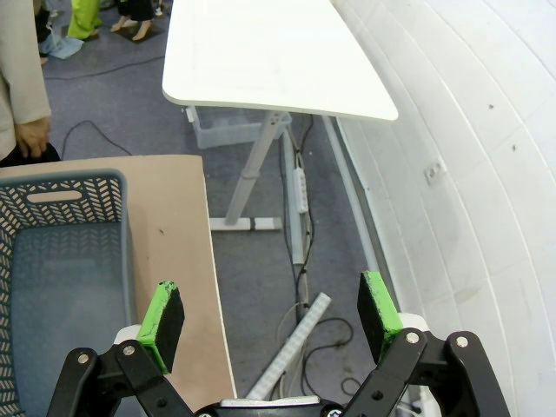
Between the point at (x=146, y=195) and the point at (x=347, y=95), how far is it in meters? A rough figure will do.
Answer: 0.5 metres
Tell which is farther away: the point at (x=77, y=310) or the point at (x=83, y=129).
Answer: The point at (x=83, y=129)
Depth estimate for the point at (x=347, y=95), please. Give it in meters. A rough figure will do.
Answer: 0.7 metres
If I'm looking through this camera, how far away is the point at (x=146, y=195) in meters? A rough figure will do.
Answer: 0.5 metres
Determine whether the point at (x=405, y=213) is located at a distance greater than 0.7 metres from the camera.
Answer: Yep
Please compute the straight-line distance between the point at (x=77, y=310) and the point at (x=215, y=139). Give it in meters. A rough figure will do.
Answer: 1.4 metres
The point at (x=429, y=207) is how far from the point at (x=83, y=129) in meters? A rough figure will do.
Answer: 1.8 metres
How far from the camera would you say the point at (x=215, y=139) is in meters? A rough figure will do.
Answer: 1.6 metres
